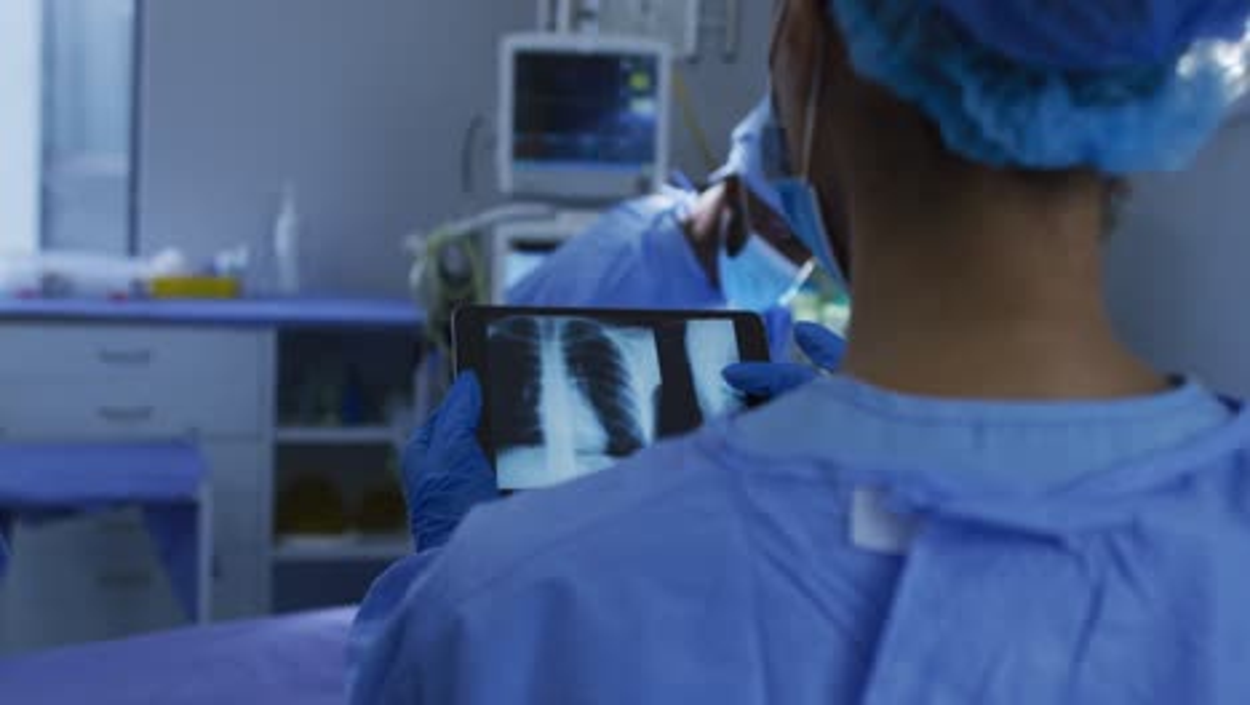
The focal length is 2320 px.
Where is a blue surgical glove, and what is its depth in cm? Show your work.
Position in the image: (447, 468)
Opposite edges: (426, 548), (468, 375)
Apparent size = √((468 − 426)² + (548 − 375)²) = 178 px
Physical size ≈ 13.7 cm
Depth = focal length × physical size / apparent size = 2320 × 13.7 / 178 = 178.6 cm
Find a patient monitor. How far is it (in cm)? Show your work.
Position in the image: (583, 116)
Opposite edges: (500, 124), (666, 108)
Apparent size = √((666 − 500)² + (124 − 108)²) = 167 px
Physical size ≈ 27.2 cm
Depth = focal length × physical size / apparent size = 2320 × 27.2 / 167 = 377.9 cm
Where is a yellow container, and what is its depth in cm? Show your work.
Position in the image: (193, 289)
Opposite edges: (148, 287), (241, 289)
Apparent size = √((241 − 148)² + (289 − 287)²) = 93 px
Physical size ≈ 16.4 cm
Depth = focal length × physical size / apparent size = 2320 × 16.4 / 93 = 409.1 cm
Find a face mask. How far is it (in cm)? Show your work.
Position in the image: (802, 185)
Opposite edges: (818, 52), (845, 289)
Apparent size = √((845 − 818)² + (289 − 52)²) = 239 px
Physical size ≈ 15.2 cm
Depth = focal length × physical size / apparent size = 2320 × 15.2 / 239 = 147.5 cm
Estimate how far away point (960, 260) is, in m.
1.339
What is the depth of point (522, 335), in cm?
187.2
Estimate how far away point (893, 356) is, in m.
1.361
